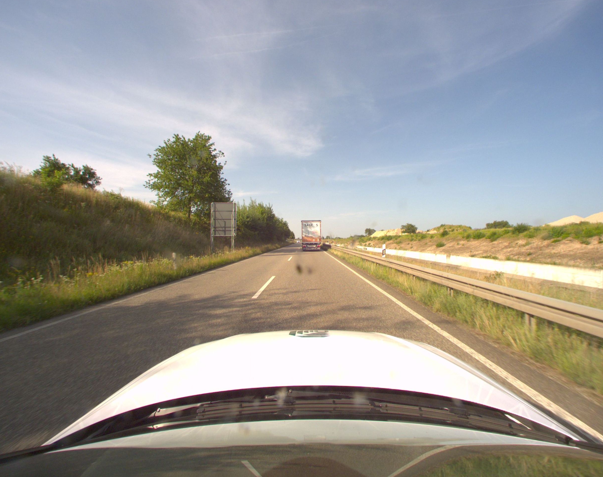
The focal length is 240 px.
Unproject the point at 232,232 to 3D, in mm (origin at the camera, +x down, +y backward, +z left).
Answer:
(-548, -22926, 6494)

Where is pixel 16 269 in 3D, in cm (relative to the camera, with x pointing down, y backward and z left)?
(97, -770, 892)

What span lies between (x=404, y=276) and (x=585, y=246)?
52903 millimetres

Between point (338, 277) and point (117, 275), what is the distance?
7621 mm

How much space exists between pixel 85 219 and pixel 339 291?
14.1 m

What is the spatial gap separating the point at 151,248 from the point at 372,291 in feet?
45.1

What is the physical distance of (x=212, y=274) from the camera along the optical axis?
1166 cm

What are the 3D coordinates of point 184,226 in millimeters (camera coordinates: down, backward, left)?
(-1161, -24951, 11954)

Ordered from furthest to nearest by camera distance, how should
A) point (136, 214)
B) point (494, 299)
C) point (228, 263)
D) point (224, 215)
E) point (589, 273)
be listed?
point (589, 273), point (224, 215), point (136, 214), point (228, 263), point (494, 299)

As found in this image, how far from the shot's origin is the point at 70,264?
30.6 feet

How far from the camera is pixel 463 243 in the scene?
68.4 meters

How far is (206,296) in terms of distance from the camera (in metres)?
6.86

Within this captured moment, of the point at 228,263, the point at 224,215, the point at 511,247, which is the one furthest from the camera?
the point at 511,247

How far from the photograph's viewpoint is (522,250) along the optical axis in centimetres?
4742

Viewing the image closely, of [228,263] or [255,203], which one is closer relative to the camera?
[228,263]

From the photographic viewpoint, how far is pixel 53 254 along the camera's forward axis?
31.1 ft

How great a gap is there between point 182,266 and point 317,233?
68.8ft

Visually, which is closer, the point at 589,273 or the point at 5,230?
the point at 5,230

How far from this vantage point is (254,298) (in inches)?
249

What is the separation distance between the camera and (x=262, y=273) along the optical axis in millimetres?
11500

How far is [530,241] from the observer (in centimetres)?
4949

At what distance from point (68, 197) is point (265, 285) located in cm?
1398

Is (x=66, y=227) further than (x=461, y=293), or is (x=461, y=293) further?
(x=66, y=227)
